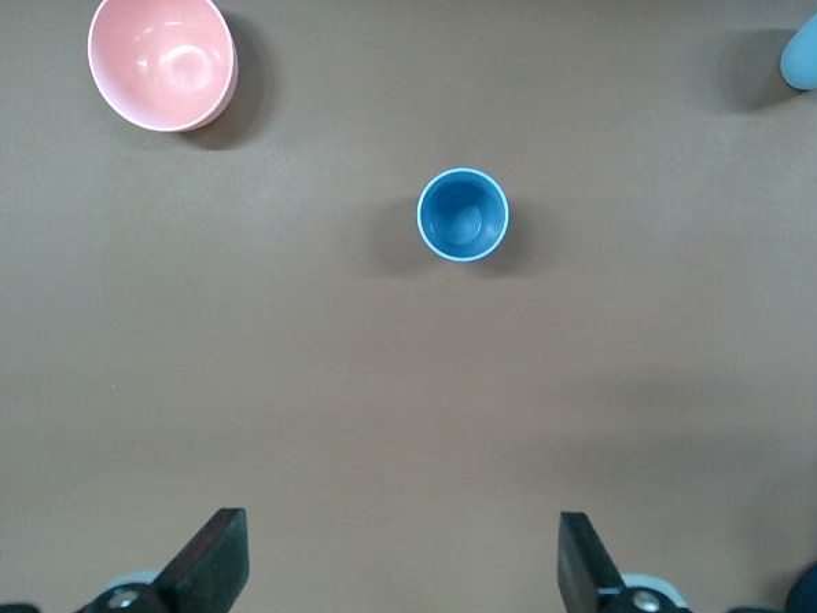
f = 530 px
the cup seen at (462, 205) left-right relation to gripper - Right.
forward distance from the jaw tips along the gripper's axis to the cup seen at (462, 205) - 40.5 cm.
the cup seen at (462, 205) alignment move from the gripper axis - Right 3.4 cm; up 14.5 cm.
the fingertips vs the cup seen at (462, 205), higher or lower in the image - Lower.
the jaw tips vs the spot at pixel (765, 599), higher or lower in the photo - Higher.
